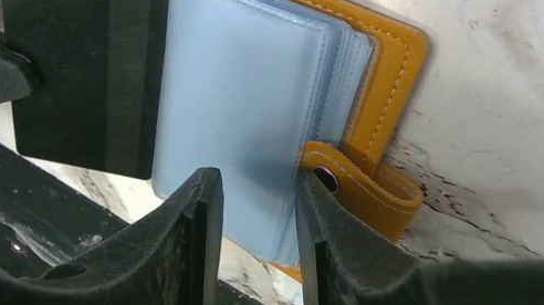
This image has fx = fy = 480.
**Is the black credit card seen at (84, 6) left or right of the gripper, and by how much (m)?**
0.056 m left

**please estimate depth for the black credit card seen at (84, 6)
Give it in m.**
0.153 m

